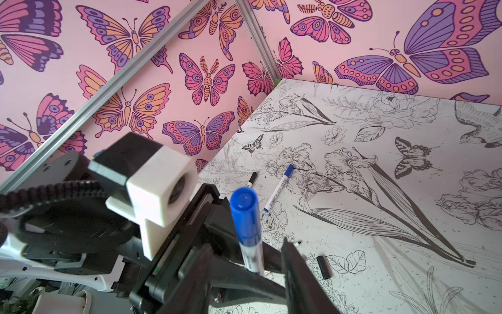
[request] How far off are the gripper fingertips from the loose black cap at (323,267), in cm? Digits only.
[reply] 30.8
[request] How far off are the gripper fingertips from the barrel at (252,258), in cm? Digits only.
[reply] 1.9
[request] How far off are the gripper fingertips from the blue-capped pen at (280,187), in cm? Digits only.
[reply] 38.5
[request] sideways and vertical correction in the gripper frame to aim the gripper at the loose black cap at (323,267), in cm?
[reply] 14.5 to the right, 23.4 down
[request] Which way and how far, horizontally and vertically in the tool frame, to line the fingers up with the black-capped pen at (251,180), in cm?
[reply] 2.0 to the right, 22.2 down
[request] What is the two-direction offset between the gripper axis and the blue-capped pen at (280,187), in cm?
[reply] 9.4 to the right, 19.9 down
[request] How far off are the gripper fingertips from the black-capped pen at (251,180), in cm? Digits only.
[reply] 43.8
